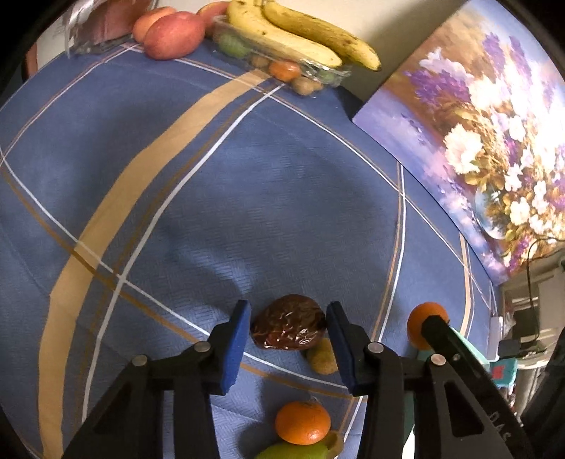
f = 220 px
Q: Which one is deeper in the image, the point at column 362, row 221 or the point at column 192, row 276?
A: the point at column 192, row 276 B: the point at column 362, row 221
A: B
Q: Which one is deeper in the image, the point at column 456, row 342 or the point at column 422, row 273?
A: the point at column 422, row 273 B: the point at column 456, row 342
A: A
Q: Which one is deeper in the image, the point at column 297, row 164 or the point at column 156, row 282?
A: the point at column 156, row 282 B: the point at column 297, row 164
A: B
